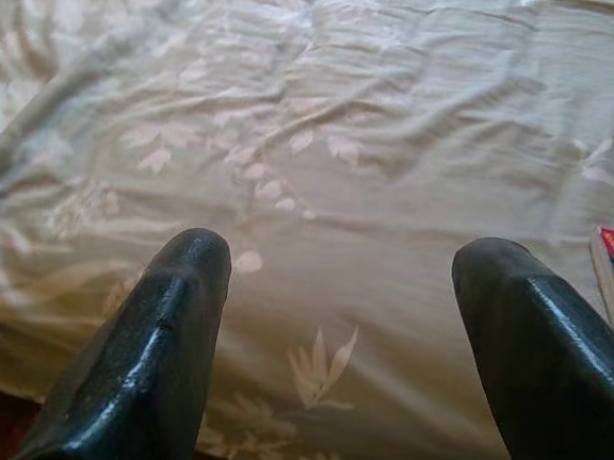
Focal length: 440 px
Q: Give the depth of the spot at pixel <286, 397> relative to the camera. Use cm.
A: 31.6cm.
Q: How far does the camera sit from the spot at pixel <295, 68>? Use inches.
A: 18.9in.
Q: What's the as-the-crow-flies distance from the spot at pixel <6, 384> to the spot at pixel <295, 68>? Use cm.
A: 43.6cm.
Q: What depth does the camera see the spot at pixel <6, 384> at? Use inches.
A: 16.2in.
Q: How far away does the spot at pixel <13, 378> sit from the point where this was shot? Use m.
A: 0.394m.
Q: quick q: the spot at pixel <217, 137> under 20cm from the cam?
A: No.
